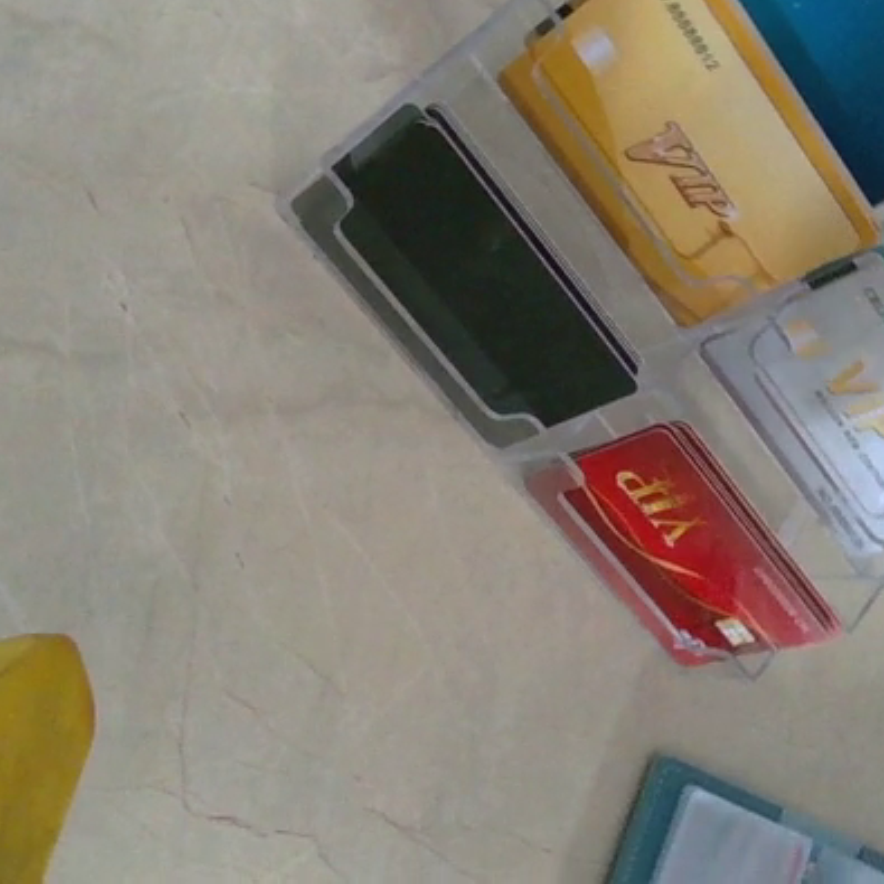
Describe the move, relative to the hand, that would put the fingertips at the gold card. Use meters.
0.033 m right, 0.035 m up and 0.146 m forward, gripper frame.
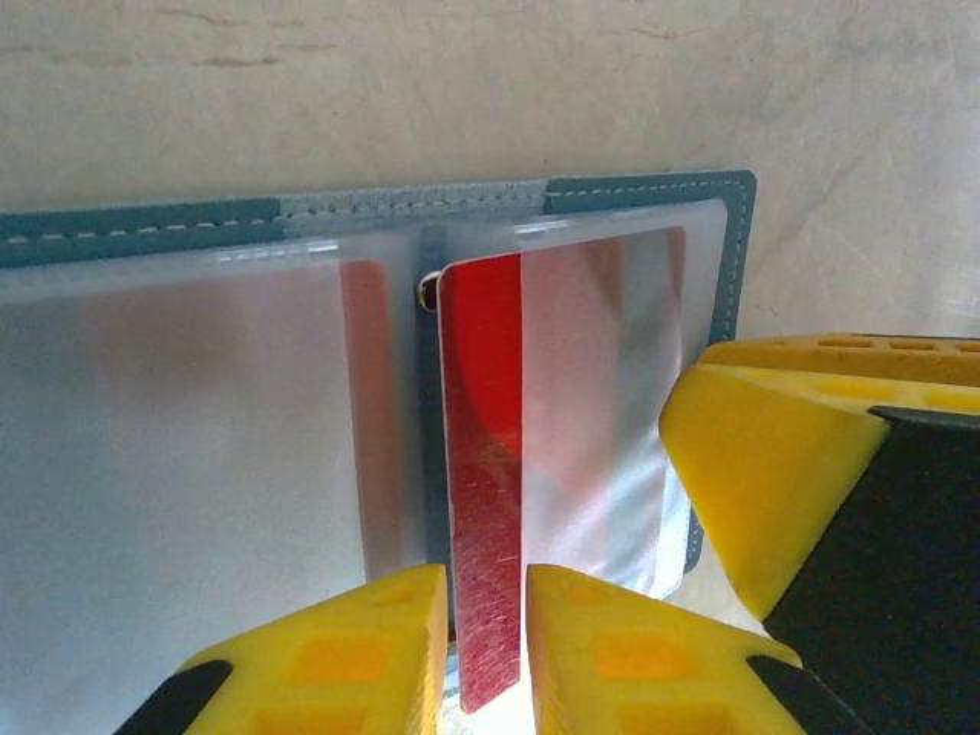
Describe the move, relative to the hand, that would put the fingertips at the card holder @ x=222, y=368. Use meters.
0.034 m left, 0.039 m up and 0.001 m forward, gripper frame.
